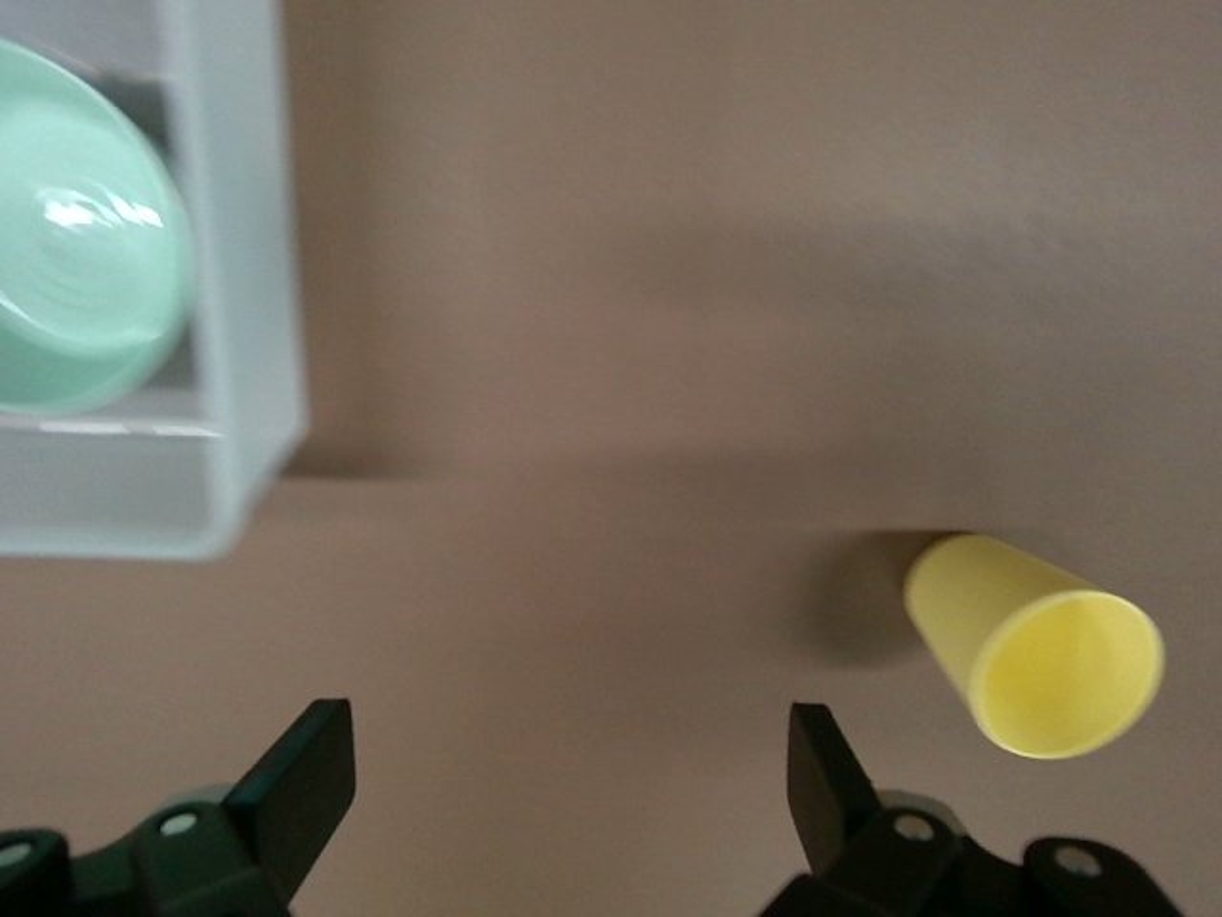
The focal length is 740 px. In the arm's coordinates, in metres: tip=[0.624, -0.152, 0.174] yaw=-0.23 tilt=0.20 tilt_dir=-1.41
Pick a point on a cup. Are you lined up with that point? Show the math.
Cup: pixel (1054, 660)
Spot straight below the gripper: (562, 498)
Error right in the image: about 0.215 m
Error up in the image: about -0.073 m
Image right, in the arm's axes = (cos(yaw), sin(yaw)) = (cos(-0.23), sin(-0.23)) = (0.974, -0.228)
Image up, in the arm's axes = (-sin(yaw), cos(yaw)) = (0.228, 0.974)
Move = error right * image right + error up * image up = 0.215 * (0.974, -0.228) + (-0.073) * (0.228, 0.974) = (0.193, -0.120) m
Goal = tip + move = (0.624, -0.152) + (0.193, -0.120) = (0.817, -0.272) m
Length of the move = sqrt(0.193^2 + (-0.120)^2) = 0.227 m
Lined up (within 0.02 m)? 0.227 >= 0.02, so no
